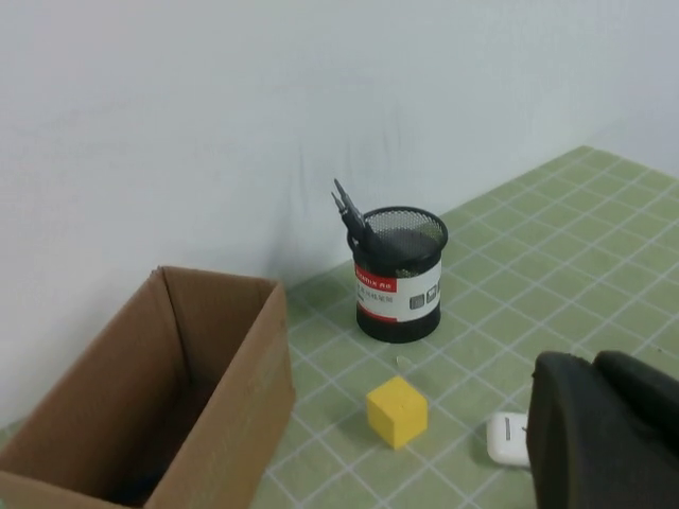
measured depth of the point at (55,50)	48.6 cm.
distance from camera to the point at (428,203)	79.9 cm.
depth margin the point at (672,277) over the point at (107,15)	10.5 cm.
